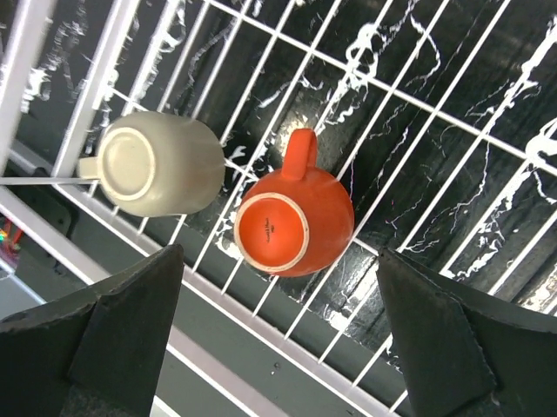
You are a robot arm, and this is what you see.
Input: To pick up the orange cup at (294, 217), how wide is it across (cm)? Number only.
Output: 5.9
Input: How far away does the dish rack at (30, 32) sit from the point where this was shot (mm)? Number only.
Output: 191
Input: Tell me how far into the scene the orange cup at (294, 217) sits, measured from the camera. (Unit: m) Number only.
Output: 0.155
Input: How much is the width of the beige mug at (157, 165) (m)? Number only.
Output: 0.072
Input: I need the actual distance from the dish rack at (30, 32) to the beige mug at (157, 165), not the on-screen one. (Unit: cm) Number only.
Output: 11.0
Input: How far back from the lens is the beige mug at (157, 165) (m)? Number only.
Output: 0.180
